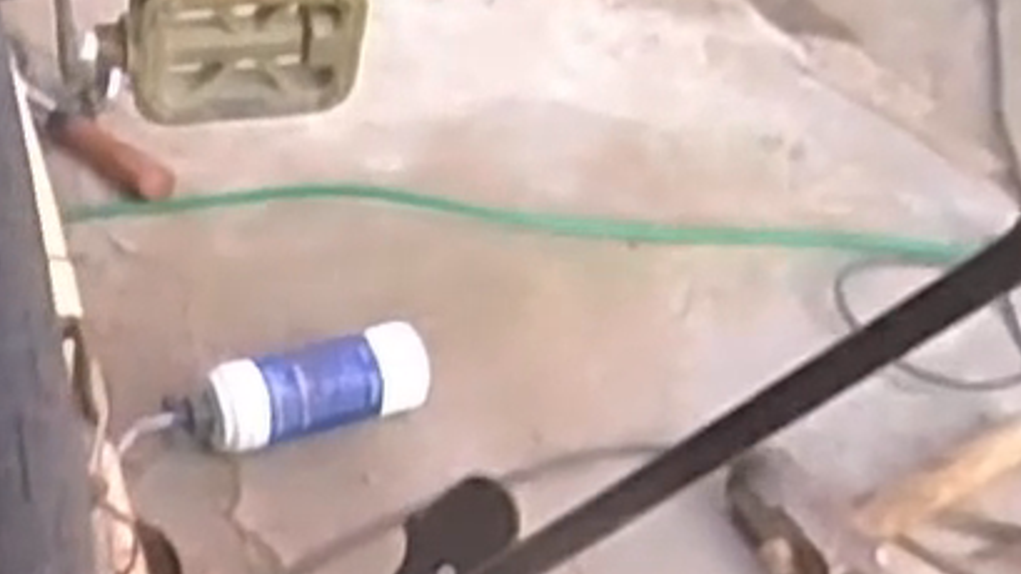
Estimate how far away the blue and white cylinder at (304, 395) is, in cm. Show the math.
Endpoints: (184, 422), (429, 357)
Real size ≈ 18.1 cm
Apparent size = √((429 − 184)² + (422 − 357)²) = 253 px
Focal length ≈ 1620 px
Distance from the camera = focal length × real size ÷ apparent size = 1620 × 18.1 ÷ 253 = 115.9 cm
